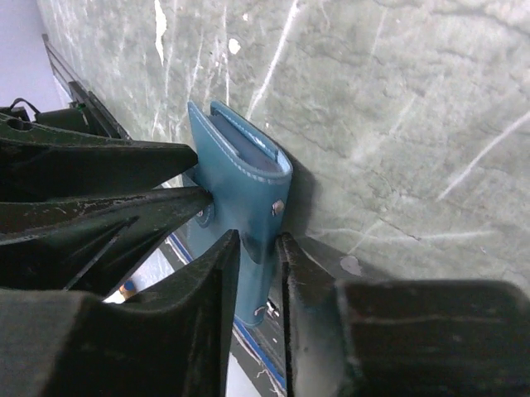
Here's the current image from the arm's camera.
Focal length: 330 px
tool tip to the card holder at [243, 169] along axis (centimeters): 0.8
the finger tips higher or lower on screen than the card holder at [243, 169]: lower
